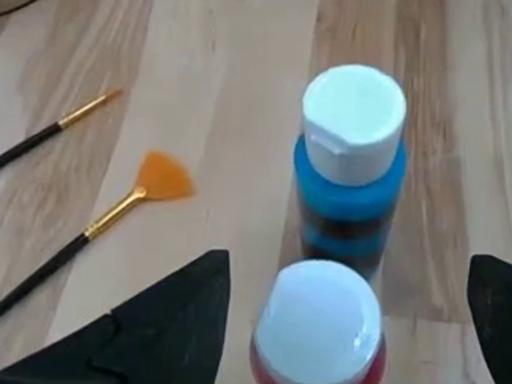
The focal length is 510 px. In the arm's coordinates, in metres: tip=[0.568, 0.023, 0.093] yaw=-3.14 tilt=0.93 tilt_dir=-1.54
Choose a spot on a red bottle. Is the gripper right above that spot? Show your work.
Red bottle: pixel (318, 338)
Where the gripper would land: (339, 375)
Offset right in the image ≈ -0.008 m
Offset up in the image ≈ -0.014 m, ignoring height (the point only appears above the landing spot because of the viewpoint)
Image right, in the arm's axes = (cos(yaw), sin(yaw)) = (cos(-3.14), sin(-3.14)) = (-1.000, -0.002)
Image up, in the arm's axes = (-sin(yaw), cos(yaw)) = (0.002, -1.000)
Move = offset right · image right + offset up · image up = -0.008 · (-1.000, -0.002) + (-0.014) · (0.002, -1.000) = (0.008, 0.014) m
Target = tip + move = (0.568, 0.023) + (0.008, 0.014) = (0.576, 0.037) m
Distance to move = √(0.008² + 0.014²) = 0.016 m
Lined up (within 0.02 m)? 0.016 < 0.02, so yes
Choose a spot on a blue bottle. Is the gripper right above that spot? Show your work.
Blue bottle: pixel (351, 168)
Where the gripper would land: (339, 375)
Offset right in the image ≈ 0.001 m
Offset up in the image ≈ 0.033 m
Image right, in the arm's axes = (cos(yaw), sin(yaw)) = (cos(-3.14), sin(-3.14)) = (-1.000, -0.002)
Image up, in the arm's axes = (-sin(yaw), cos(yaw)) = (0.002, -1.000)
Move = offset right · image right + offset up · image up = 0.001 · (-1.000, -0.002) + 0.033 · (0.002, -1.000) = (-0.001, -0.033) m
Target = tip + move = (0.568, 0.023) + (-0.001, -0.033) = (0.567, -0.010) m
Distance to move = √((-0.001)² + (-0.033)²) = 0.033 m
Lined up (within 0.02 m)? 0.033 ≥ 0.02, so no
